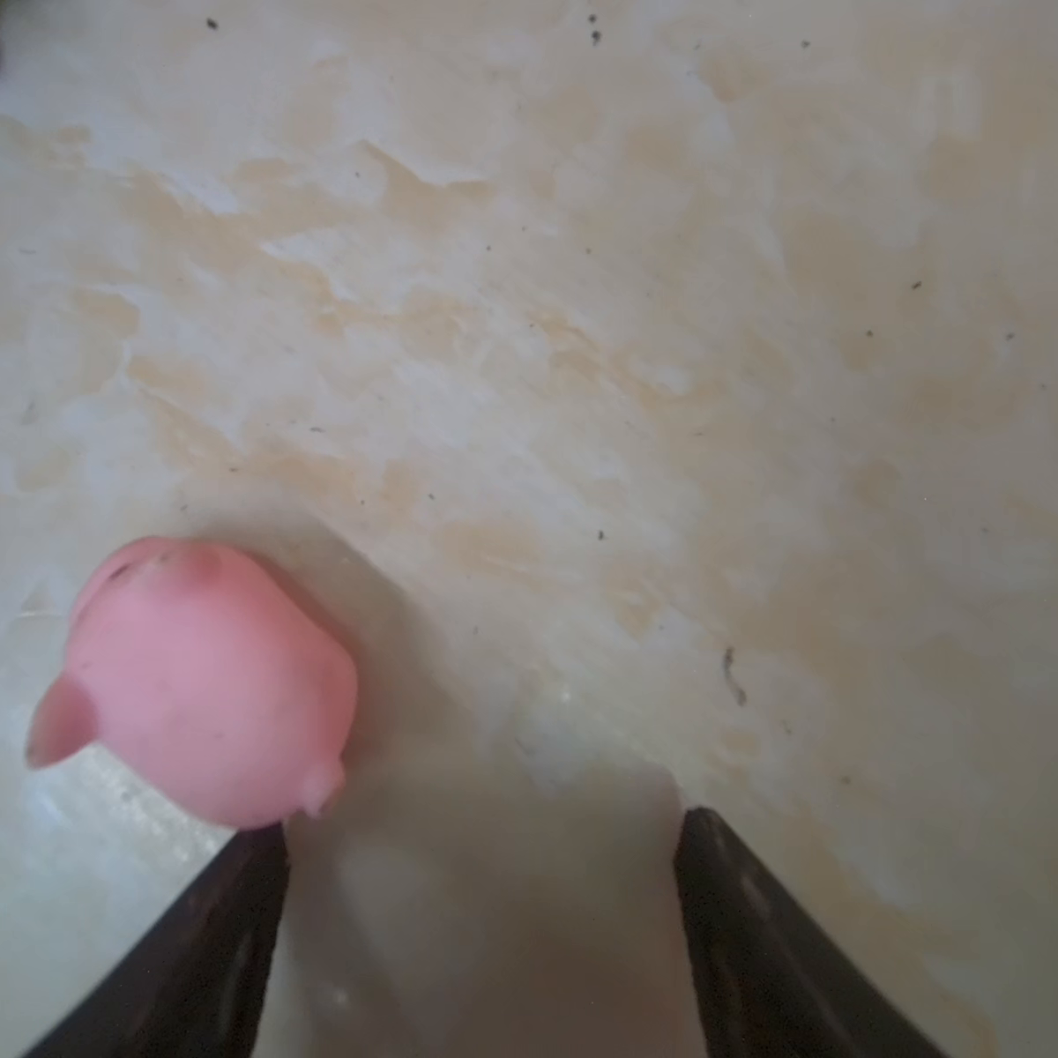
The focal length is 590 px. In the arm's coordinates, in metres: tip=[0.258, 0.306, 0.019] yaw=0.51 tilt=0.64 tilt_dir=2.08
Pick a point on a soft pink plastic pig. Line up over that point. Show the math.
Soft pink plastic pig: at (204, 681)
Where the gripper would land: (473, 827)
Offset right in the image ~ -0.036 m
Offset up in the image ~ 0.025 m
Image right, in the arm's axes = (cos(yaw), sin(yaw)) = (cos(0.51), sin(0.51)) = (0.873, 0.488)
Image up, in the arm's axes = (-sin(yaw), cos(yaw)) = (-0.488, 0.873)
Move = offset right * image right + offset up * image up = -0.036 * (0.873, 0.488) + 0.025 * (-0.488, 0.873) = (-0.044, 0.004) m
New position = tip + move = (0.258, 0.306) + (-0.044, 0.004) = (0.214, 0.310) m
Distance to move = sqrt((-0.044)**2 + 0.004**2) = 0.044 m
Lined up to begin with (within 0.02 m)? 0.044 >= 0.02, so no
